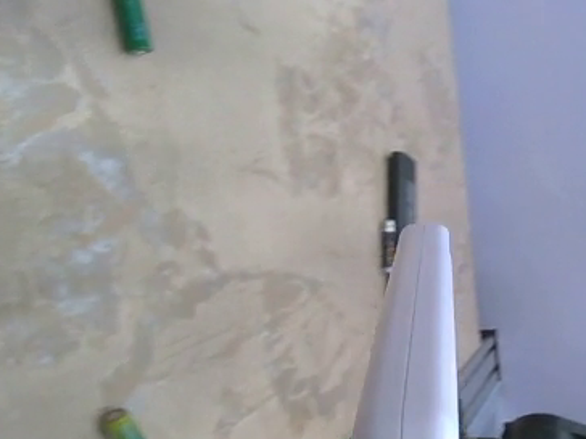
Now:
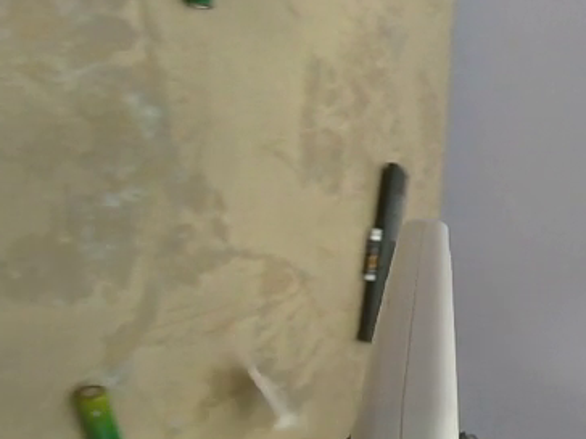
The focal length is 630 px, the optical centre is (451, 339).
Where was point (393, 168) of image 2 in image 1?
[398, 156]
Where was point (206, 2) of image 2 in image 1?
[145, 46]
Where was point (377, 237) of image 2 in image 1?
[391, 228]
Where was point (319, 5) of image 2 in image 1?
[280, 15]
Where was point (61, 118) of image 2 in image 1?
[14, 192]
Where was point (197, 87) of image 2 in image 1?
[155, 129]
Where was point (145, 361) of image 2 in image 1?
[149, 396]
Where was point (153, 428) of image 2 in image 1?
out of view
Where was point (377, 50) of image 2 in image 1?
[359, 43]
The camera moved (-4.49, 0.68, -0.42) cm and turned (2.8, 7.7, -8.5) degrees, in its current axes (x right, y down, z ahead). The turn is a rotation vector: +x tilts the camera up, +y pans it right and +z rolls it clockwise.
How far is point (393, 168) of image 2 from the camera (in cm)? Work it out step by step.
Same point in image 1: (398, 156)
Lens distortion: small
Corrected for the turn = (398, 156) rotated by (-2.8, -7.7, 8.5) degrees = (339, 174)
Disparity in x = 339 - 393 = -54 px
Pixels from centre = 339 - 451 = -112 px
Depth = (focal length × move right - pixels from centre × move ahead) / disparity = (630 × (-4.49) - (-112) × (-0.42)) / (-54) = (-2828.7 - 47.04) / (-54) = -2875.74 / (-54) = 53.3 cm
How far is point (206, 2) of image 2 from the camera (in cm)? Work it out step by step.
Same point in image 1: (145, 46)
Lens distortion: small
Corrected for the turn = (145, 46) rotated by (-2.8, -7.7, 8.5) degrees = (90, 13)
Disparity in x = 90 - 206 = -116 px
Pixels from centre = 90 - 451 = -361 px
Depth = (focal length × move right - pixels from centre × move ahead) / disparity = (630 × (-4.49) - (-361) × (-0.42)) / (-116) = (-2828.7 - 151.62) / (-116) = -2980.32 / (-116) = 25.7 cm
